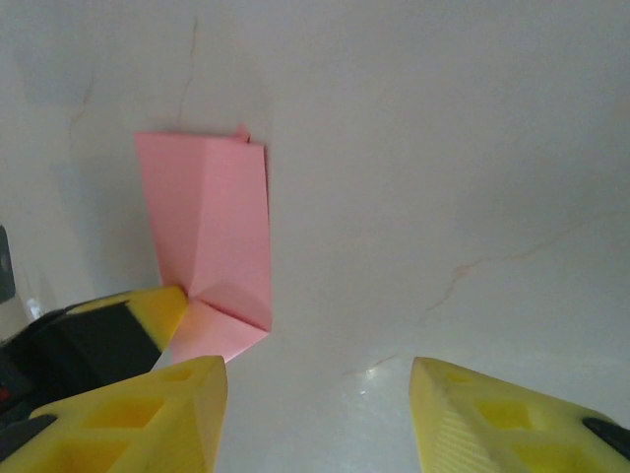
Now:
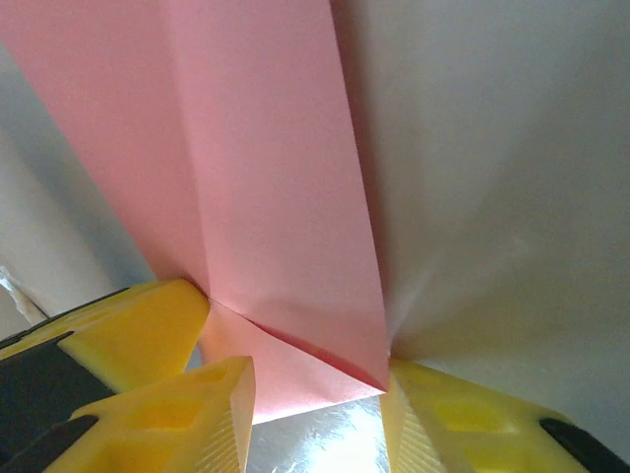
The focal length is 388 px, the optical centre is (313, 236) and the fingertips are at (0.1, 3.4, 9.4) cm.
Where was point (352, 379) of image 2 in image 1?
[257, 329]
